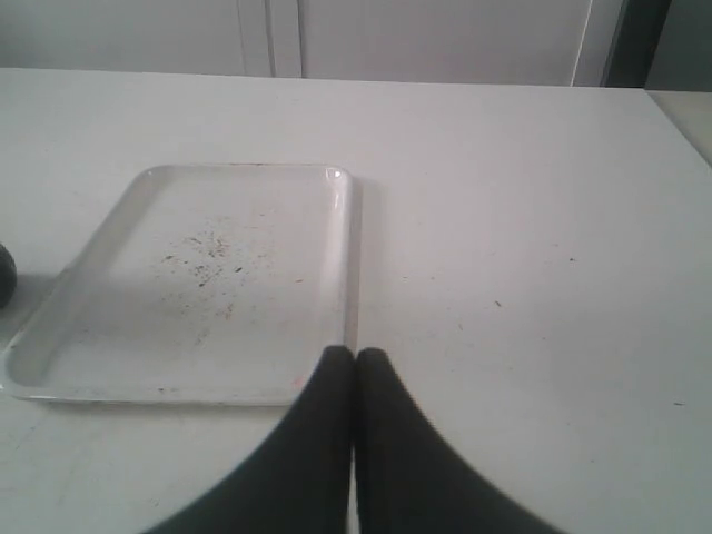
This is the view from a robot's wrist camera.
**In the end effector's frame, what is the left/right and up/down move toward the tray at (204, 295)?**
Left 100 millimetres and down 93 millimetres

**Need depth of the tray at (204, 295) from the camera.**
375 millimetres

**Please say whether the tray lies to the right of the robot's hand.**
Nope

